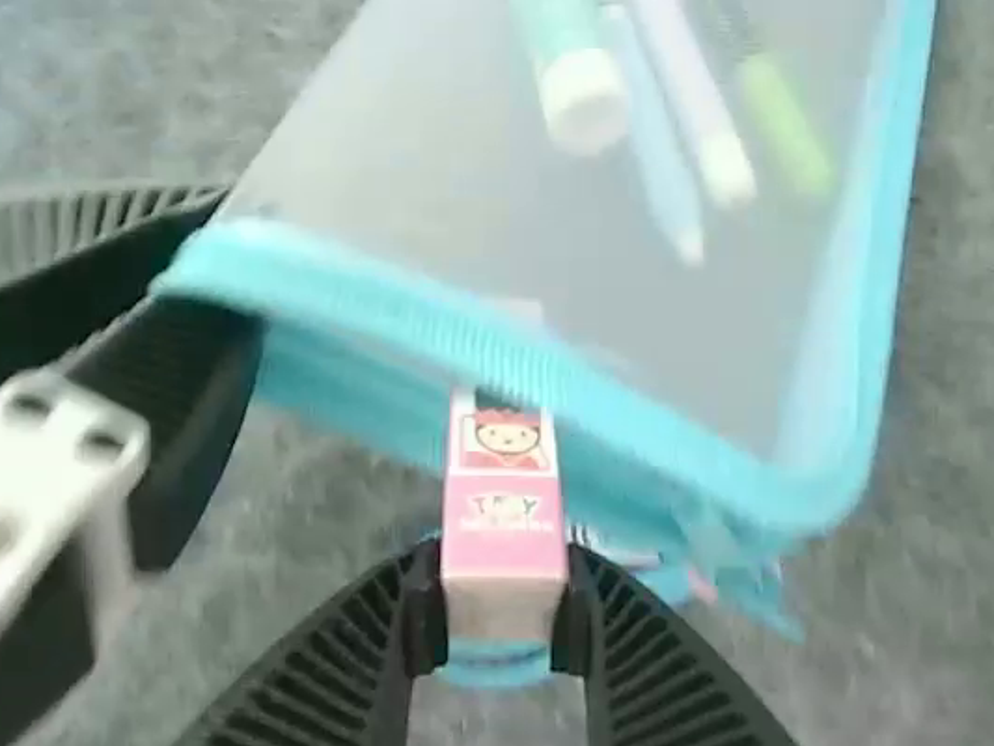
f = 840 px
Input: What's the end-to-end length of the pink block at 504,478?
[1] 6.8 cm [2] 3.6 cm
Output: 2
Input: Give your best guess for how wide the pink block at 504,478 is. (Unit: cm)
Output: 1.6 cm
